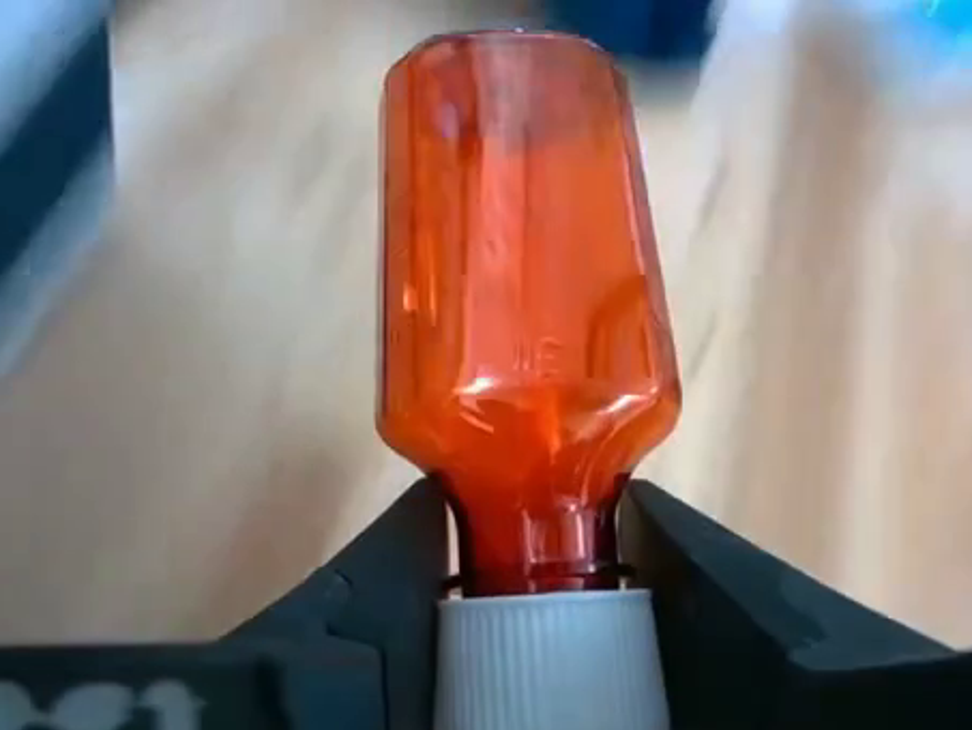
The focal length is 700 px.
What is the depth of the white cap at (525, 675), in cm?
8.6
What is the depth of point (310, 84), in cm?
33.7
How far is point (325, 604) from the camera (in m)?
0.067
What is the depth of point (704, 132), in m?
0.318
